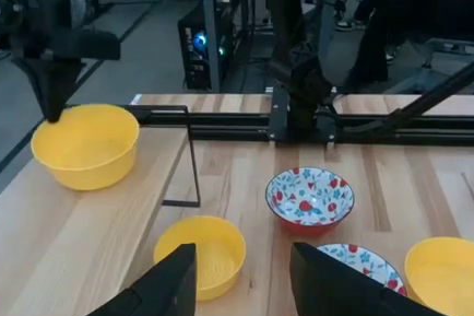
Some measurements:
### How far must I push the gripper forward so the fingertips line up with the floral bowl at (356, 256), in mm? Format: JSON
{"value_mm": 281}

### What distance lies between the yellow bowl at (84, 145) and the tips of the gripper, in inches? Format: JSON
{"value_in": 14.7}

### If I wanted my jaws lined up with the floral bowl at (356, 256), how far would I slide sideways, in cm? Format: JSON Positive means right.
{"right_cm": 16.0}

